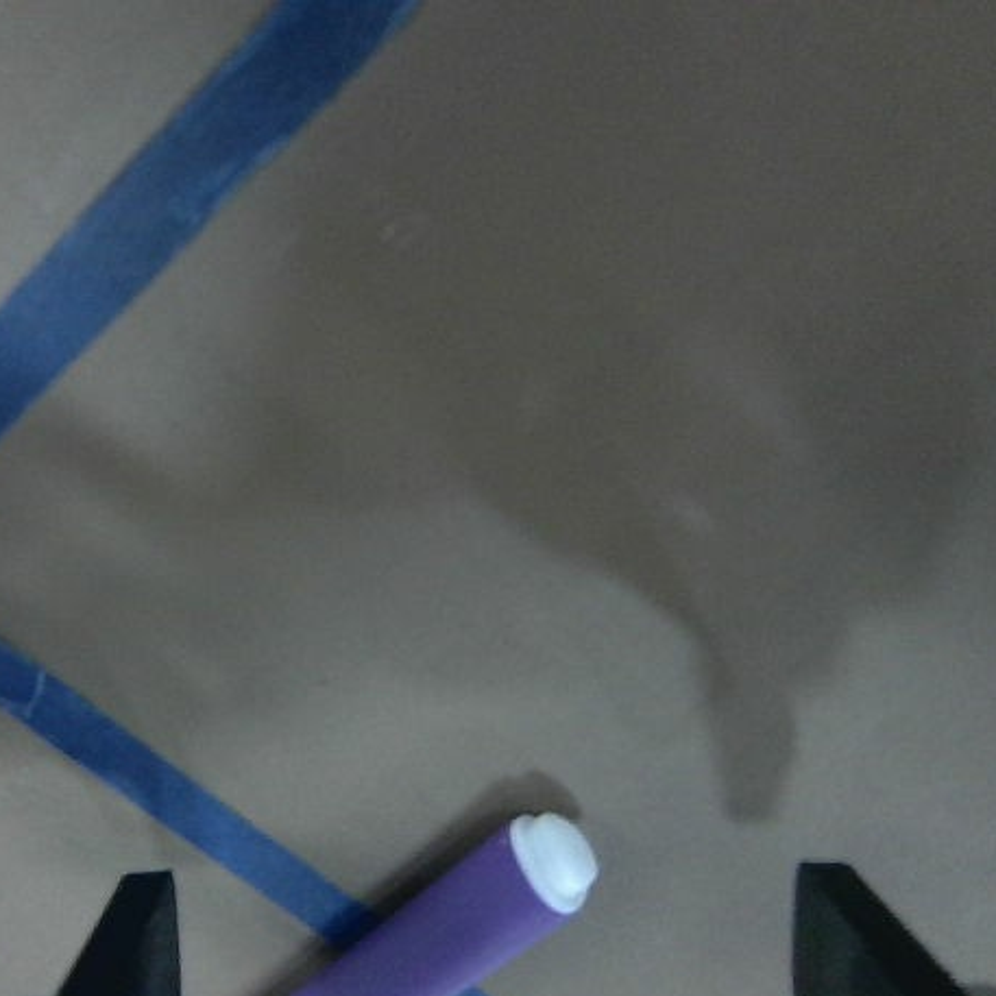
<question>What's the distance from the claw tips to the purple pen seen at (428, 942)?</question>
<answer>0.5 in</answer>
